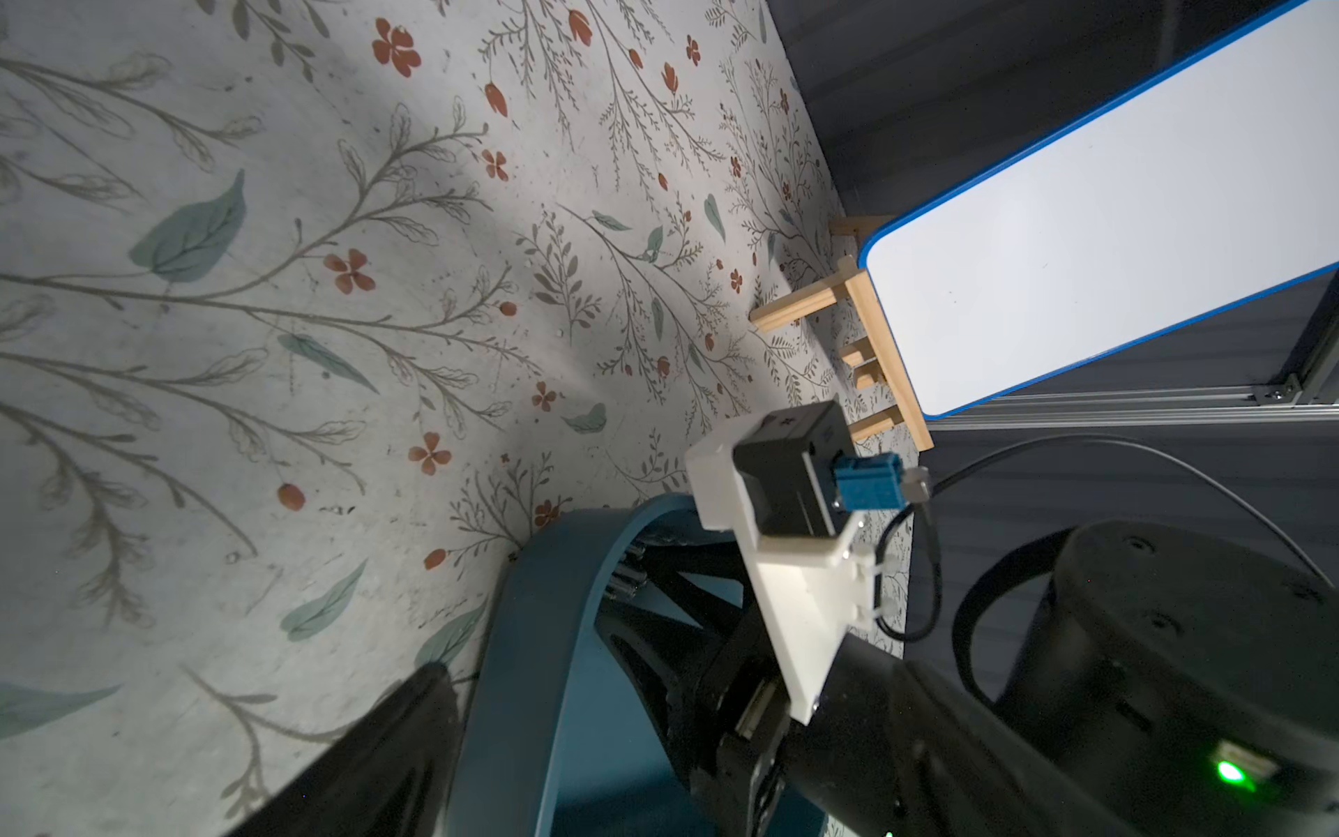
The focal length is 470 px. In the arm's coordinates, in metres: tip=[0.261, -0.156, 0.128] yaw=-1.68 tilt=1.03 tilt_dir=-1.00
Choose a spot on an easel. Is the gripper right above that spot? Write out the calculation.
Easel: at (872, 356)
Spot straight below the gripper: (412, 595)
Error right in the picture ~ 0.311 m
Error up in the picture ~ 0.125 m
Picture right, in the arm's axes = (cos(yaw), sin(yaw)) = (cos(-1.68), sin(-1.68)) = (-0.109, -0.994)
Picture up, in the arm's axes = (-sin(yaw), cos(yaw)) = (0.994, -0.109)
Move = error right * picture right + error up * picture up = 0.311 * (-0.109, -0.994) + 0.125 * (0.994, -0.109) = (0.090, -0.323) m
Goal = tip + move = (0.261, -0.156) + (0.090, -0.323) = (0.351, -0.479) m
Length of the move = sqrt(0.090**2 + (-0.323)**2) = 0.335 m
Lined up (within 0.02 m)? 0.335 >= 0.02, so no
